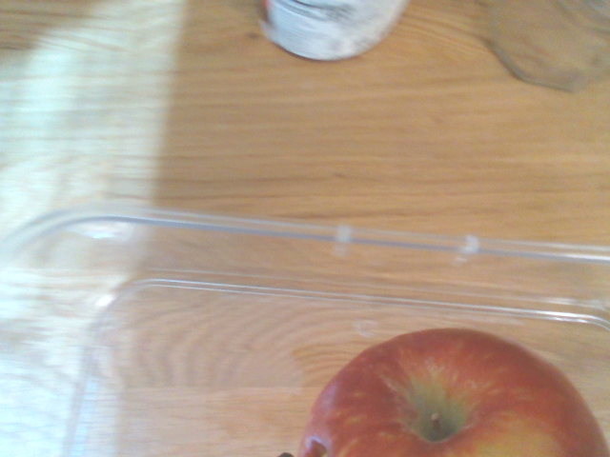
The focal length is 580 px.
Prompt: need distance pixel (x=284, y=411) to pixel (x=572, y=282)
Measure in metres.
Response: 0.175

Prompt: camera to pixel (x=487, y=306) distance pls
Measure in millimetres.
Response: 323

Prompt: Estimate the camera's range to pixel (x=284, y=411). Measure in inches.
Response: 11.9

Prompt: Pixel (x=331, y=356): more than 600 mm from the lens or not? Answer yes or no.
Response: No.

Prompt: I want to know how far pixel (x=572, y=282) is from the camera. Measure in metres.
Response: 0.327

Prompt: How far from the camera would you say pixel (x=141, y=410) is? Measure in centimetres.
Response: 30.1

